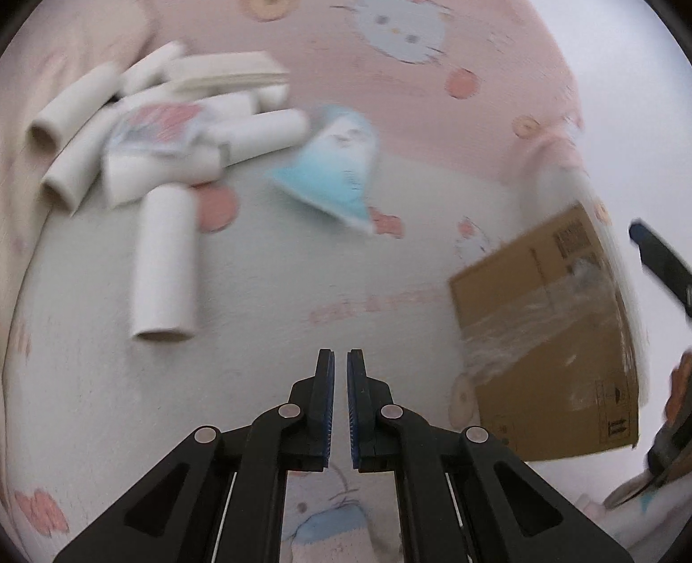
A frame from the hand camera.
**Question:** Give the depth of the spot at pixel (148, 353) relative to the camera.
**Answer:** Roughly 144 mm.

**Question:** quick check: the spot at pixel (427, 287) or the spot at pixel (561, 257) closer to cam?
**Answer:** The spot at pixel (561, 257), it seems.

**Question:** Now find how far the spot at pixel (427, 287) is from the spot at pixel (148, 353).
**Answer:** Looks like 289 mm.

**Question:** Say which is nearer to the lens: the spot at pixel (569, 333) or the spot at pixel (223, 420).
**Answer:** The spot at pixel (223, 420).

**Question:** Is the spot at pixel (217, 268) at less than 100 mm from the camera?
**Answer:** Nope.

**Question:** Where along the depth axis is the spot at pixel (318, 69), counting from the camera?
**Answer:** The depth is 292 mm.

